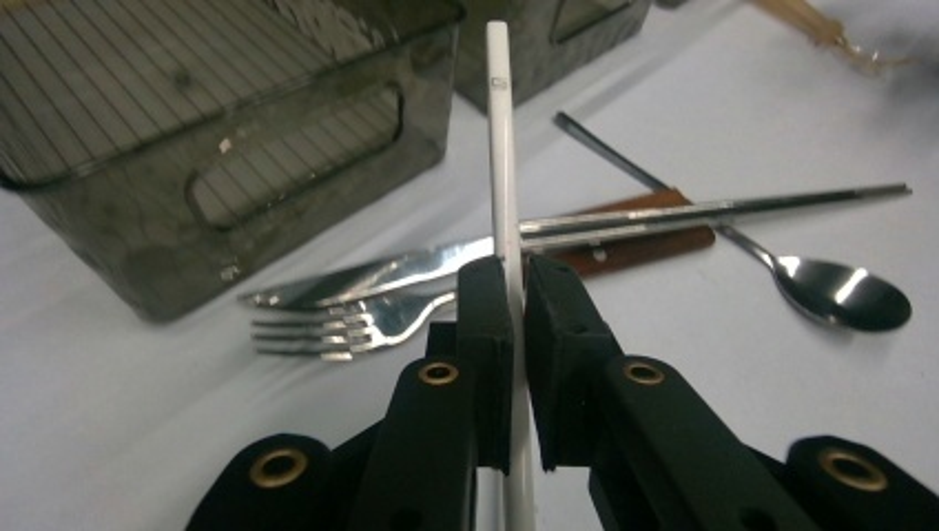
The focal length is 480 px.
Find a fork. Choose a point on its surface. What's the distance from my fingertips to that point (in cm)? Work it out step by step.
Where the fingertips would meet: pixel (510, 297), depth ≈ 11.4 cm
Fork: pixel (366, 326), depth ≈ 18.8 cm
Ahead = object depth − fingertip depth = 18.8 − 11.4 = 7.4 cm
Right of the fingertips ≈ -5.0 cm
Down from the fingertips ≈ 1.6 cm
Total distance = √(ahead² + right² + down²) = √(7.4² + (-5.0)² + 1.6²) = 9.1 cm
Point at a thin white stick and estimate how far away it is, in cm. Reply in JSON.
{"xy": [517, 485], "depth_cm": 8.3}
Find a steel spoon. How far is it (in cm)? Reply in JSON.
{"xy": [847, 297], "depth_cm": 20.9}
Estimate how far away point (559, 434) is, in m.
0.077
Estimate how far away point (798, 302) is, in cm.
21.4
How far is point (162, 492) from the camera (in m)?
0.154
